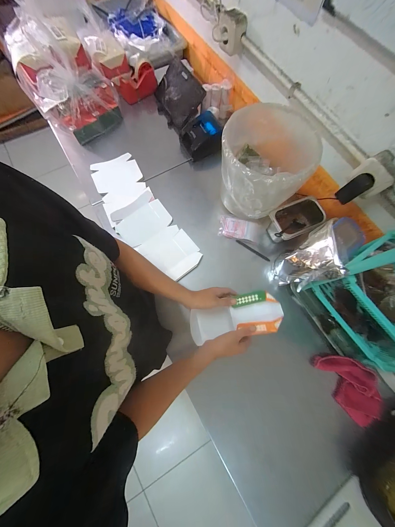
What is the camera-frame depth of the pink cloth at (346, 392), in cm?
53.2
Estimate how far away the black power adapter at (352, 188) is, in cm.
48.9
